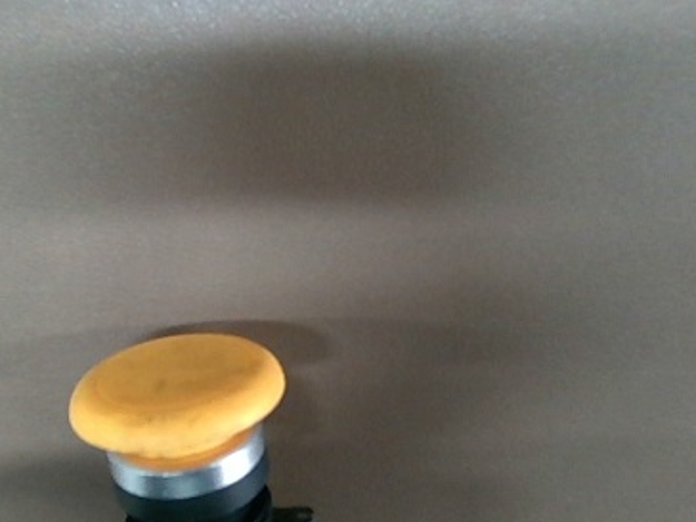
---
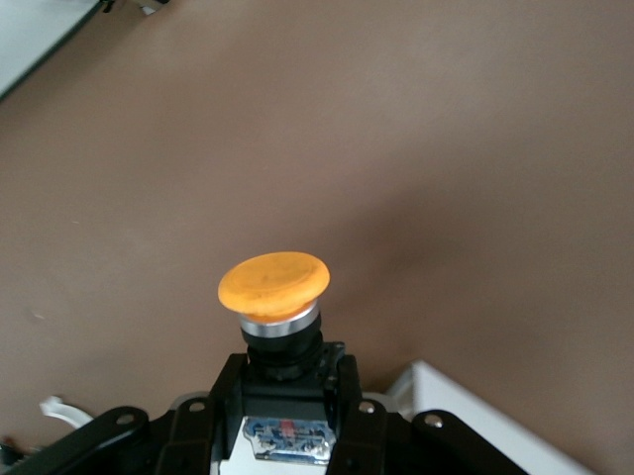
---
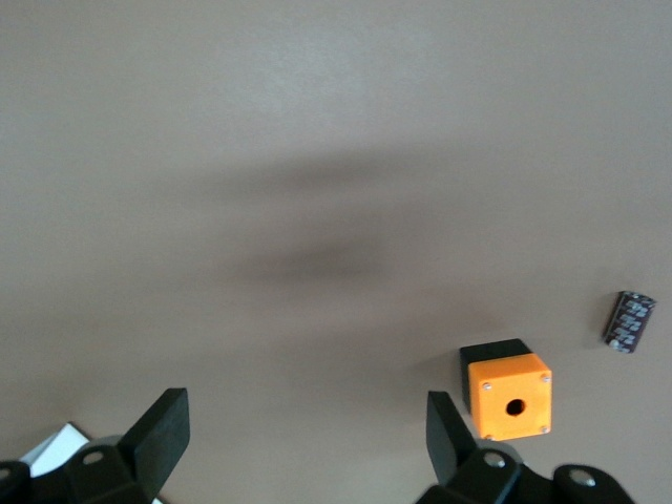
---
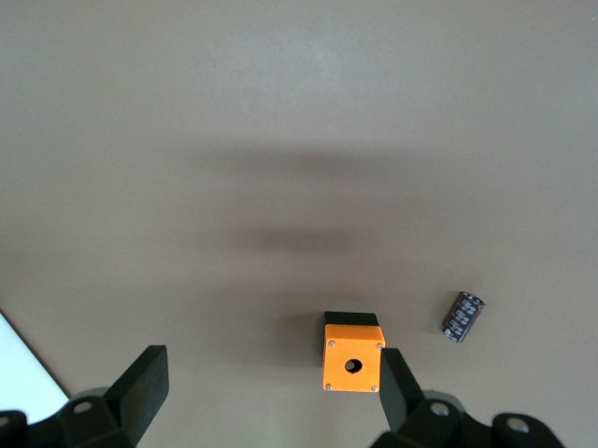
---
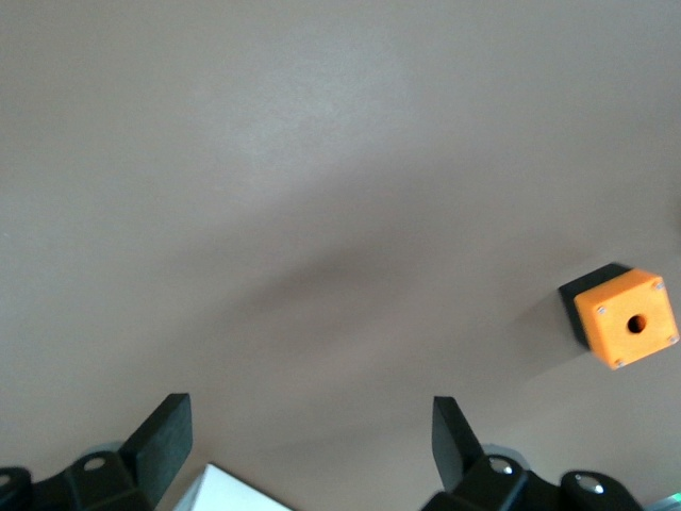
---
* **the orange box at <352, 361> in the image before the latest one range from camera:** 46.0 cm.
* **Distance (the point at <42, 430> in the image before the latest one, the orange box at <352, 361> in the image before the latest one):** 39.9 cm.
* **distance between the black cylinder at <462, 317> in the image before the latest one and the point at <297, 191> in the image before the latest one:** 26.8 cm.
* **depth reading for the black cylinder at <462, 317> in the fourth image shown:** 46.7 cm.
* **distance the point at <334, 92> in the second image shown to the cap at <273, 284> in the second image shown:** 37.6 cm.
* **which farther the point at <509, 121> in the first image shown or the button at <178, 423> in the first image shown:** The point at <509, 121> in the first image shown.
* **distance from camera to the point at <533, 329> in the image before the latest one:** 49.7 cm.
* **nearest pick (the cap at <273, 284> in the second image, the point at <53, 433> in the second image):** The cap at <273, 284> in the second image.
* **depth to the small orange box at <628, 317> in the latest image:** 40.7 cm.
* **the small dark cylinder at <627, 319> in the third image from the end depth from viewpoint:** 42.7 cm.
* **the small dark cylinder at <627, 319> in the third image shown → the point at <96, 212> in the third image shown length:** 55.4 cm.
